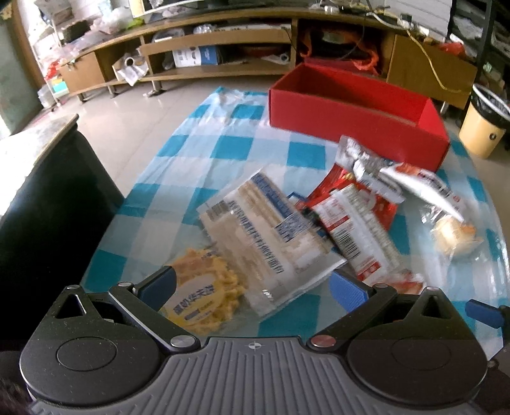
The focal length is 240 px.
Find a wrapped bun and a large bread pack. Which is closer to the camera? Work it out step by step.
Wrapped bun: at (452, 232), depth ~ 20.5 cm
Large bread pack: at (271, 230), depth ~ 22.7 cm
Depths: 20.5 < 22.7
Closer to the camera: wrapped bun
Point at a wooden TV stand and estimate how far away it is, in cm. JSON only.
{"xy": [223, 51], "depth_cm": 91.4}
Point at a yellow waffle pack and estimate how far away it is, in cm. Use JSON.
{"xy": [204, 297], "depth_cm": 19.3}
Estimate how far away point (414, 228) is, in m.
0.254
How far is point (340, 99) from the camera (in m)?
0.437
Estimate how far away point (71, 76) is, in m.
1.021
